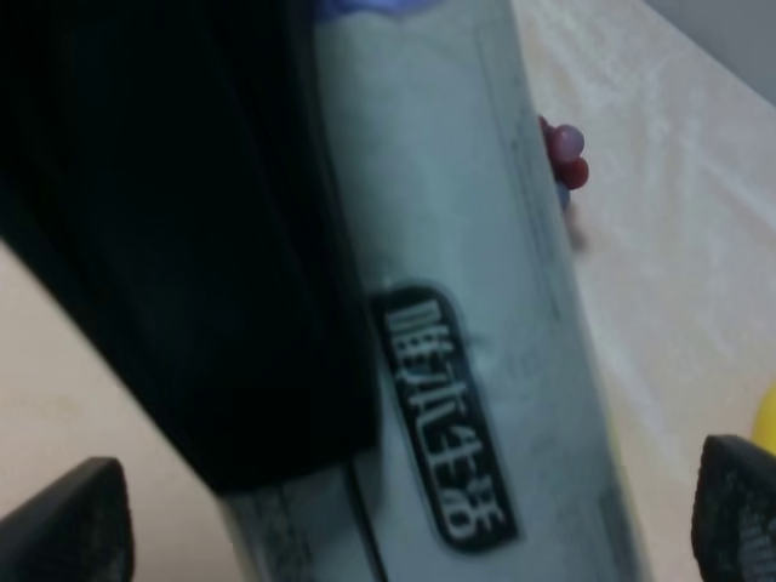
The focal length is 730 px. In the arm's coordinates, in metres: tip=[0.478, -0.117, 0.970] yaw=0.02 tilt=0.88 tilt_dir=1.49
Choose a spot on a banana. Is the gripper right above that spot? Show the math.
Banana: at (766, 424)
Spot straight below the gripper: below the image
Offset right in the image ~ 0.200 m
Offset up in the image ~ 0.078 m
Image right, in the arm's axes = (cos(yaw), sin(yaw)) = (cos(0.02), sin(0.02)) = (1.000, 0.020)
Image up, in the arm's axes = (-sin(yaw), cos(yaw)) = (-0.020, 1.000)
Move = offset right * image right + offset up * image up = 0.200 * (1.000, 0.020) + 0.078 * (-0.020, 1.000) = (0.198, 0.082) m
Goal = tip + move = (0.478, -0.117) + (0.198, 0.082) = (0.676, -0.035) m
Distance to move = sqrt(0.198**2 + 0.082**2) = 0.214 m
Lined up (within 0.02 m)? 0.214 >= 0.02, so no
